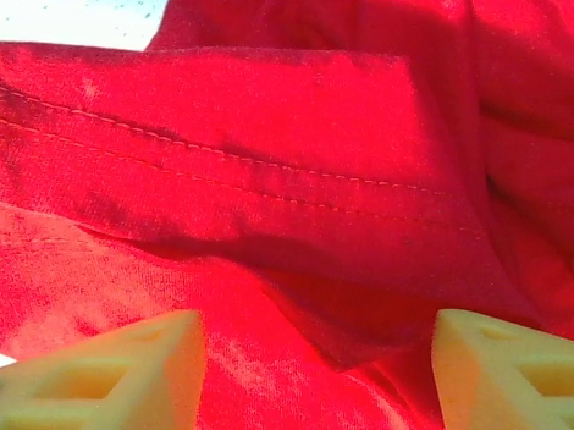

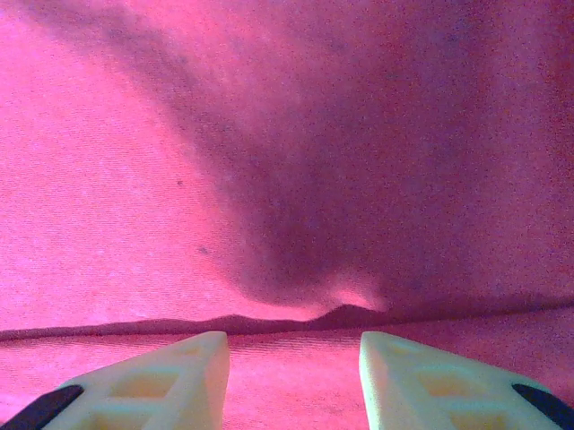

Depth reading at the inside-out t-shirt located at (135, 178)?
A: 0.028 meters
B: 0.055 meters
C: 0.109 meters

C

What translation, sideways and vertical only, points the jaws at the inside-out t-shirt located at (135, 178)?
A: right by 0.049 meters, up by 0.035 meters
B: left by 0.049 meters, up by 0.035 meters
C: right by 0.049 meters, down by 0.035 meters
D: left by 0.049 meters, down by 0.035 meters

B

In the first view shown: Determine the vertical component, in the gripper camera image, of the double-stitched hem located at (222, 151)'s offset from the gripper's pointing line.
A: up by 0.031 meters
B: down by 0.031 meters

A

